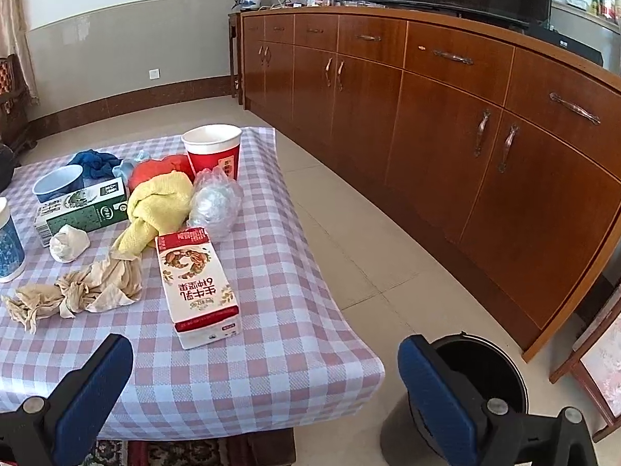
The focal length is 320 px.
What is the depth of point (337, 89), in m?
1.190
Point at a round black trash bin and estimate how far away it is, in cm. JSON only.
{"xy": [409, 447], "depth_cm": 40.4}
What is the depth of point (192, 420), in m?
0.225
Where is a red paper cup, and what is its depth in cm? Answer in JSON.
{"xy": [211, 145], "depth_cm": 35.3}
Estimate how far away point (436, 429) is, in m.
0.071
